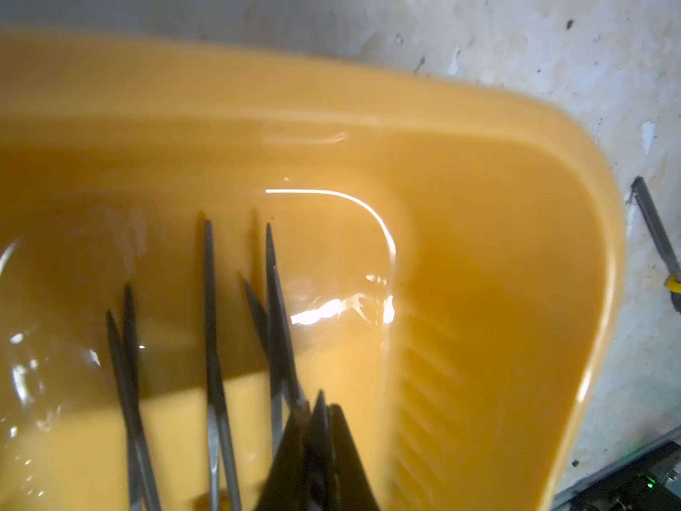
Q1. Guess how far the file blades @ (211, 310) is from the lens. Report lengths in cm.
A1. About 9 cm.

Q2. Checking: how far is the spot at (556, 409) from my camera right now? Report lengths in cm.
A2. About 8 cm.

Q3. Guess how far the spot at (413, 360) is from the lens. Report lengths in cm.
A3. About 13 cm.

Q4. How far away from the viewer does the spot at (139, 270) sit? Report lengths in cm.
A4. About 8 cm.

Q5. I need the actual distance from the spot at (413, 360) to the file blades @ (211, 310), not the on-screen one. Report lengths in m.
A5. About 0.09 m.

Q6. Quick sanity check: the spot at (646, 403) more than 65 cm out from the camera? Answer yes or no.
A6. No.

